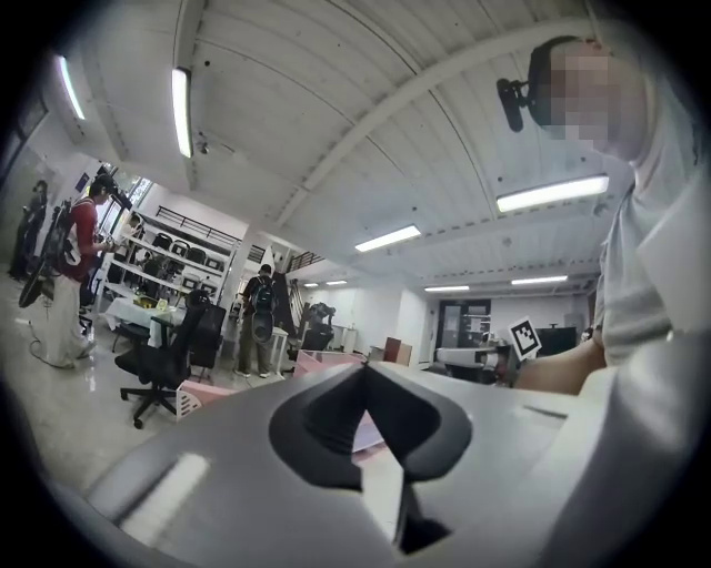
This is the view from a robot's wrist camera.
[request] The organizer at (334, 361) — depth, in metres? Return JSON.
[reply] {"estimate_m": 0.66}
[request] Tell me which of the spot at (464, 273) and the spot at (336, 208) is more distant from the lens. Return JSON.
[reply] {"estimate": "spot at (464, 273)"}
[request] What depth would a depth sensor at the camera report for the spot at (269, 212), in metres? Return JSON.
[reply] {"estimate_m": 2.97}
